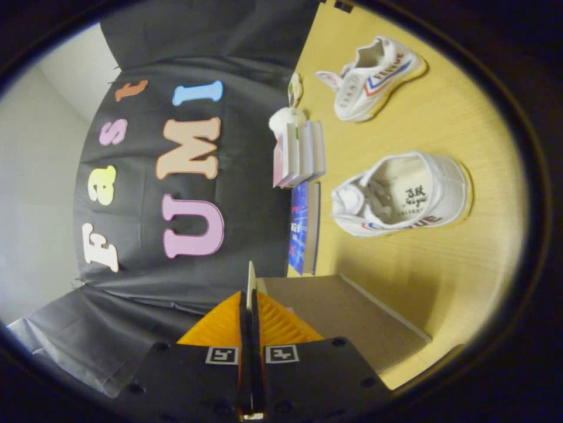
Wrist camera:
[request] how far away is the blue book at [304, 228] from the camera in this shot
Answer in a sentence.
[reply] The blue book at [304, 228] is at a depth of 50.6 cm.
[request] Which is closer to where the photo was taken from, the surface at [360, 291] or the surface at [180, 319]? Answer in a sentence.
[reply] In the depth comparison of the surface at [360, 291] and the surface at [180, 319], the closer one is the surface at [360, 291].
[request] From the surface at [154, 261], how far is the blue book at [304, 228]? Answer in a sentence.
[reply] The direct distance between the surface at [154, 261] and the blue book at [304, 228] works out to 79.3 cm.
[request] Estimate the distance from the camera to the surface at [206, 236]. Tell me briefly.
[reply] The depth at the surface at [206, 236] is 83.7 cm.
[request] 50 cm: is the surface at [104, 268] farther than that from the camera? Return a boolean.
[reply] true
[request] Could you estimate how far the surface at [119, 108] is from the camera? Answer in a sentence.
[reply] The estimated depth of the surface at [119, 108] from the camera is 73.1 cm.
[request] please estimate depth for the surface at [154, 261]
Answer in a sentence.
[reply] In camera coordinates, the surface at [154, 261] has a depth of 79.4 cm.
